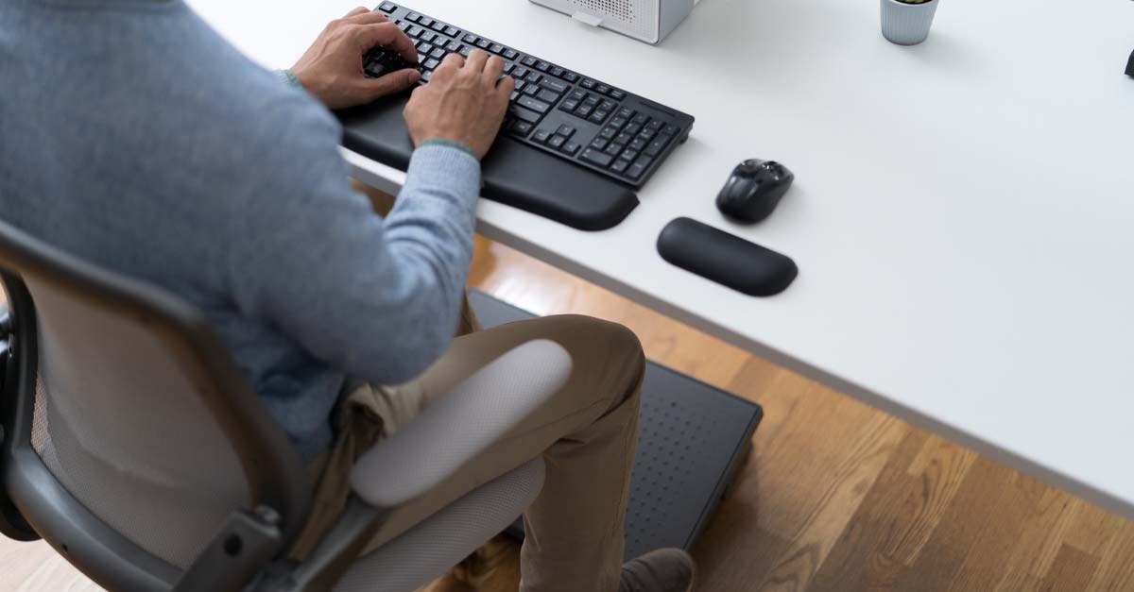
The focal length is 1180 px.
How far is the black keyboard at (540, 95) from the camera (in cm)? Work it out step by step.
Edge pixels: (376, 6), (692, 129)
Real size ≈ 33.5 cm
Size in the image = √((692 − 376)² + (129 − 6)²) = 339 px
Depth = focal length × real size ÷ size in the image = 1180 × 33.5 ÷ 339 = 116.6 cm
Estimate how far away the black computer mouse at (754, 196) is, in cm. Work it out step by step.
Edge pixels: (773, 160), (734, 222)
Real size ≈ 6.7 cm
Size in the image = √((773 − 734)² + (222 − 160)²) = 73 px
Depth = focal length × real size ÷ size in the image = 1180 × 6.7 ÷ 73 = 108.3 cm
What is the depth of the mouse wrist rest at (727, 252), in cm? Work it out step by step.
Edge pixels: (659, 233), (790, 285)
Real size ≈ 12.5 cm
Size in the image = √((790 − 659)² + (285 − 233)²) = 141 px
Depth = focal length × real size ÷ size in the image = 1180 × 12.5 ÷ 141 = 104.6 cm
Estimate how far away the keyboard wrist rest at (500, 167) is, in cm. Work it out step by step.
Edge pixels: (348, 110), (621, 223)
Real size ≈ 27.8 cm
Size in the image = √((621 − 348)² + (223 − 110)²) = 295 px
Depth = focal length × real size ÷ size in the image = 1180 × 27.8 ÷ 295 = 111.2 cm
